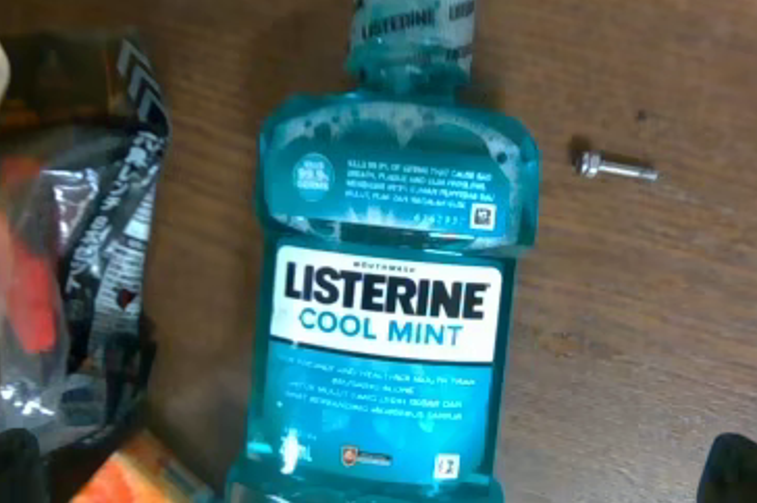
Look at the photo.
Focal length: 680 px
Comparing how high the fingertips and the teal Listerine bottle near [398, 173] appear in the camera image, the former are lower.
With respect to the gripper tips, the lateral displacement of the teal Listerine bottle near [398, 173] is 0.7 cm to the right.
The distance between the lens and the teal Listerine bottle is 16.3 cm.
